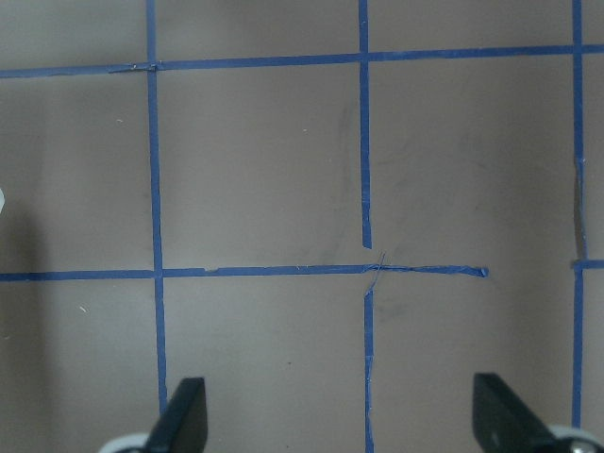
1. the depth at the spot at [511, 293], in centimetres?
49.9 cm
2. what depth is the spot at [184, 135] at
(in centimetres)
50.4 cm
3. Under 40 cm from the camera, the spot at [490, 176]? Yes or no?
no
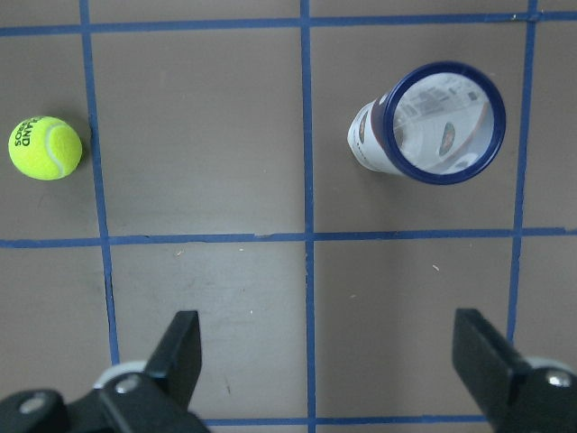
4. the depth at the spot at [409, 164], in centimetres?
26.5 cm
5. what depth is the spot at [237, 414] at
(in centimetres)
52.3 cm
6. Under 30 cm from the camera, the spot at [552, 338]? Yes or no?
no
